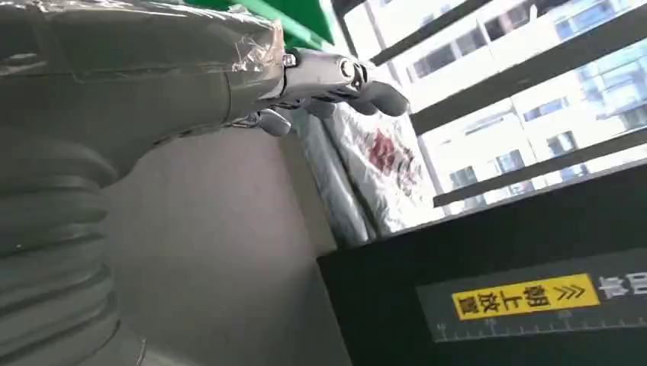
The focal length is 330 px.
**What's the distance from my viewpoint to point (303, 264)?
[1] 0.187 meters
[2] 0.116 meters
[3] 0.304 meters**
3

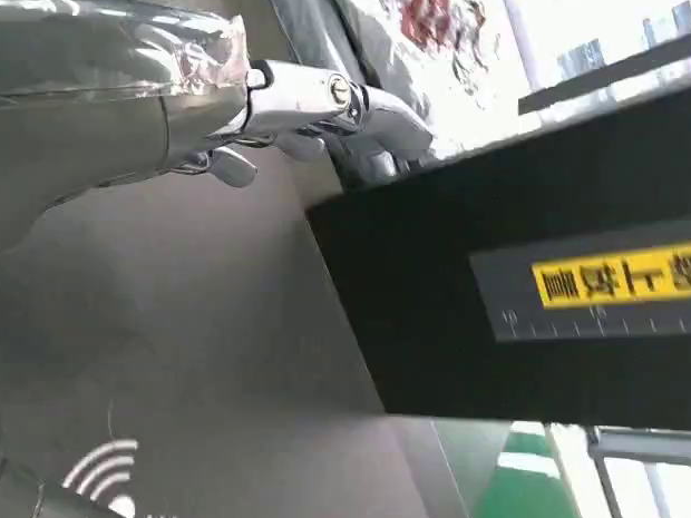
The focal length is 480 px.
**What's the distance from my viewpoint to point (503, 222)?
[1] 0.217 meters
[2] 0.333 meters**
1

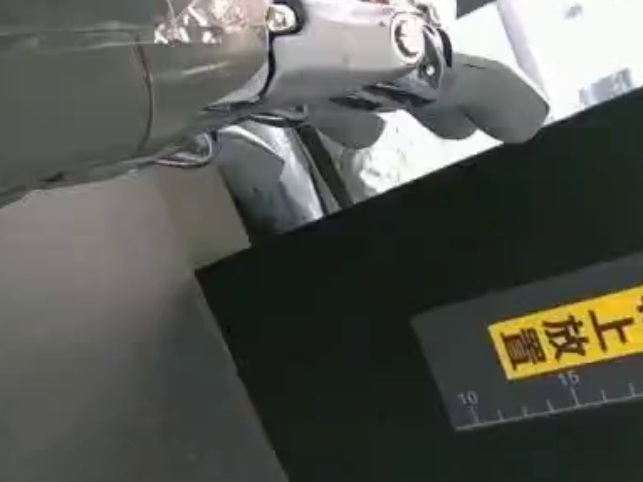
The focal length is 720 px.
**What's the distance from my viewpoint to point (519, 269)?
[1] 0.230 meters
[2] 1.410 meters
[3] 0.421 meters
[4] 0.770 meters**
1

